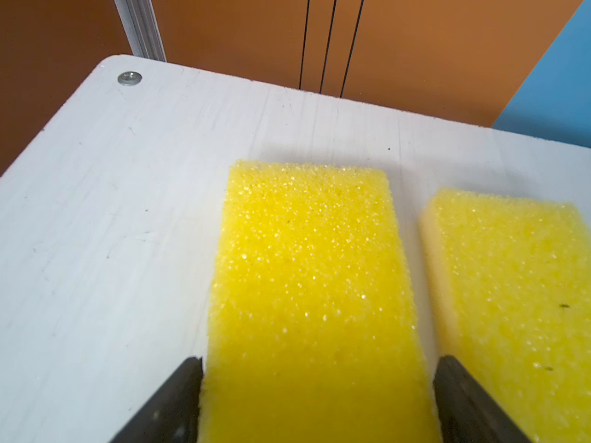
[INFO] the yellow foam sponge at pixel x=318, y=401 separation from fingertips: 13 millimeters.
